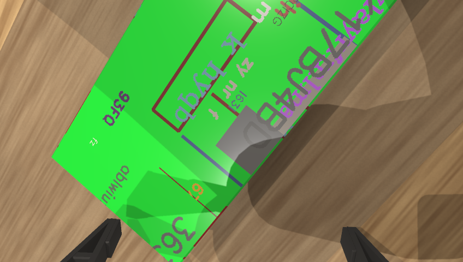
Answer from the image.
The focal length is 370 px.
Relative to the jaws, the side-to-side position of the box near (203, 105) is 1.2 cm to the left.
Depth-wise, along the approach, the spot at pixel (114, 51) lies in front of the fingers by 2.9 cm.
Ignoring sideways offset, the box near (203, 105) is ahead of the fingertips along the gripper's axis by 1.4 cm.
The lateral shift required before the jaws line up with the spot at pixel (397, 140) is 7.3 cm to the right.
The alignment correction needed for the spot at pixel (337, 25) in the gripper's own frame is 3.9 cm to the right and 8.8 cm up.
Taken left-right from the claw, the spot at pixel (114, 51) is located 5.2 cm to the left.
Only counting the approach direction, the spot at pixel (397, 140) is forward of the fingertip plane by 1.5 cm.
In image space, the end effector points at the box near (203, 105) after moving up.
